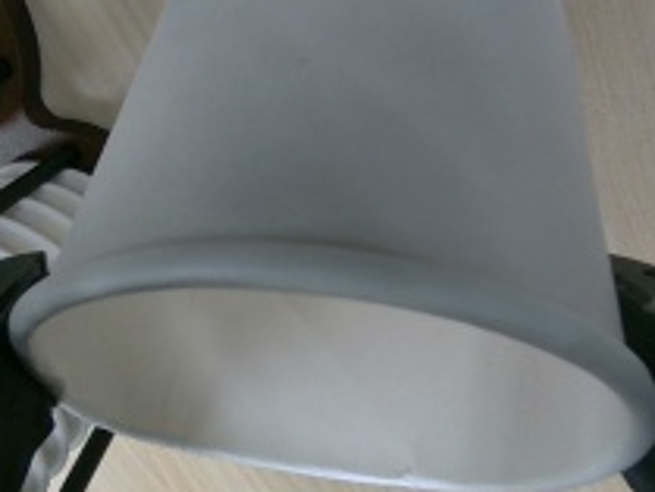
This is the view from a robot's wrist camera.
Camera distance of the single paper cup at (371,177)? 57 millimetres from the camera.
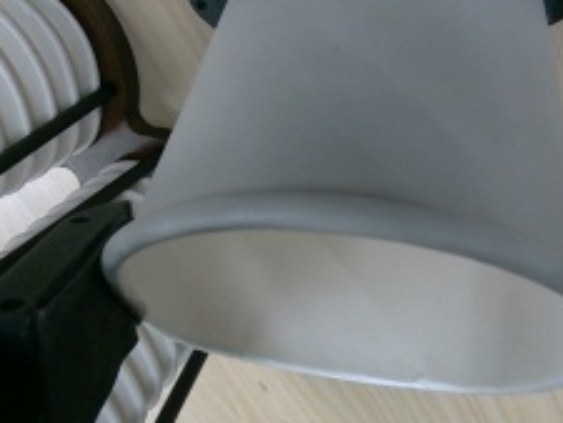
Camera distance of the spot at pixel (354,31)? 66 millimetres from the camera.
